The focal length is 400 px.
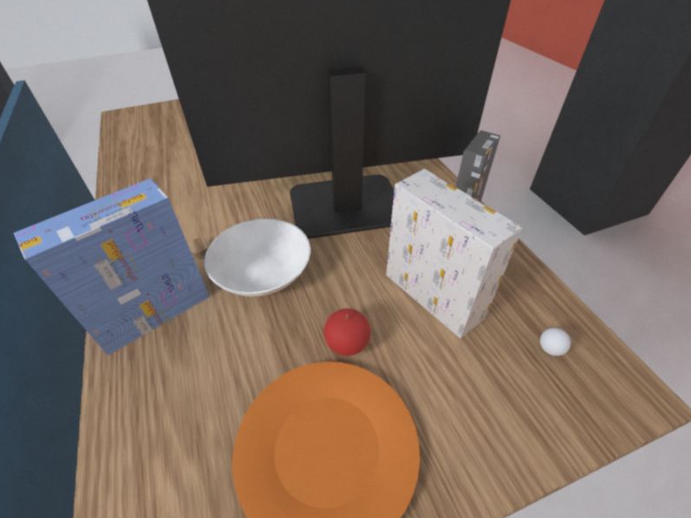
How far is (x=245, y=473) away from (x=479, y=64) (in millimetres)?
702

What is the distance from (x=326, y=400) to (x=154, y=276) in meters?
0.300

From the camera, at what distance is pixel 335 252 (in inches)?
29.16

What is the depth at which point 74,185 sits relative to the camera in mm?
1171

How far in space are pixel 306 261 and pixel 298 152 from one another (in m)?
0.203

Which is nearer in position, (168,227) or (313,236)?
(168,227)

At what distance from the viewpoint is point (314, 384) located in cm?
55.1

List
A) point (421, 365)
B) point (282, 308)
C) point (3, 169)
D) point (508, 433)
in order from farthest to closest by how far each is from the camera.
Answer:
1. point (3, 169)
2. point (282, 308)
3. point (421, 365)
4. point (508, 433)

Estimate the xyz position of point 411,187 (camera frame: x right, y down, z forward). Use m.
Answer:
(0.091, -0.099, 0.552)

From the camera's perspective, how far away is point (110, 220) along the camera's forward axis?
0.489 m

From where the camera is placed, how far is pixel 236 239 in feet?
2.384

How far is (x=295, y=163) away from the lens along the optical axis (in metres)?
0.733

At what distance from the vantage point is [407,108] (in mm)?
699

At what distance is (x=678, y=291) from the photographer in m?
1.869

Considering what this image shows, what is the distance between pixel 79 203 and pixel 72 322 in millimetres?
430

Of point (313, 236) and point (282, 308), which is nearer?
point (282, 308)

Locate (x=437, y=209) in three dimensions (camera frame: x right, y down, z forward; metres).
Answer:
(0.120, -0.064, 0.519)
